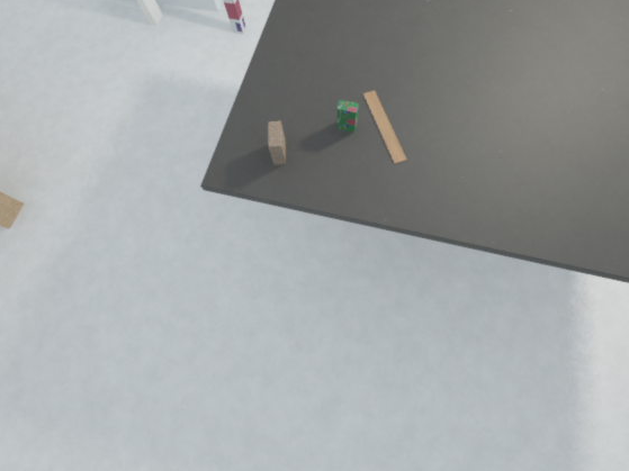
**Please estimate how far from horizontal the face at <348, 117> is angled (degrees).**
~89°.

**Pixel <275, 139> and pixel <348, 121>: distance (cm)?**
~19.2 cm.

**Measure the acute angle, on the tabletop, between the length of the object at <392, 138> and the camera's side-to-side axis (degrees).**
~73°.

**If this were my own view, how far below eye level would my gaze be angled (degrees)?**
~73°.

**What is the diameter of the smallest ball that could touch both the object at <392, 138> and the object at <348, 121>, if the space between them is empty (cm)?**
~4.8 cm.

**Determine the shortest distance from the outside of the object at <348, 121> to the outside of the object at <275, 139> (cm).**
~13.6 cm.

